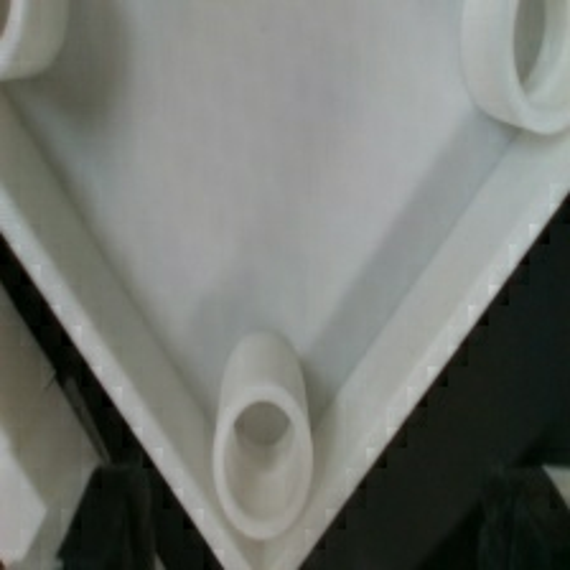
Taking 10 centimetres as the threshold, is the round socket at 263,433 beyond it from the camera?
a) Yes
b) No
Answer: a) Yes
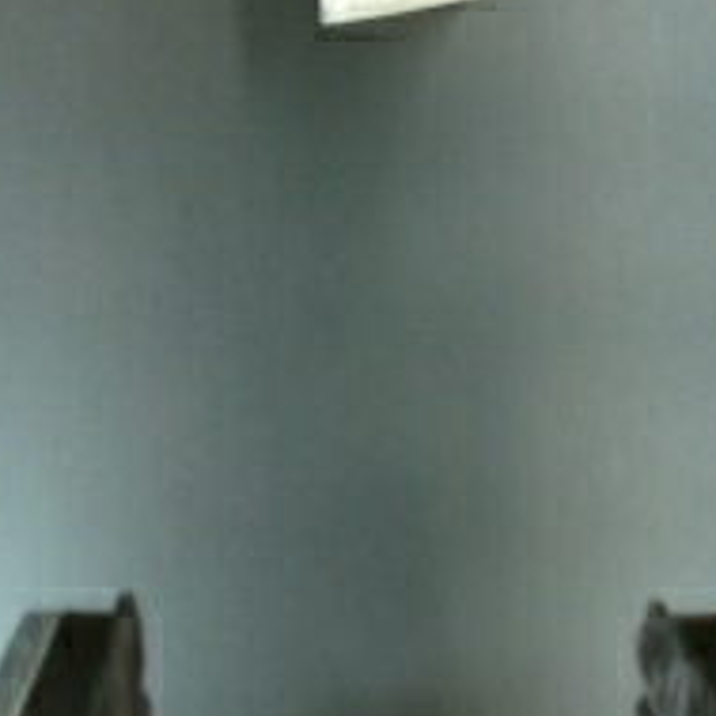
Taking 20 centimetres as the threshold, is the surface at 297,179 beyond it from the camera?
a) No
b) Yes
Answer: a) No
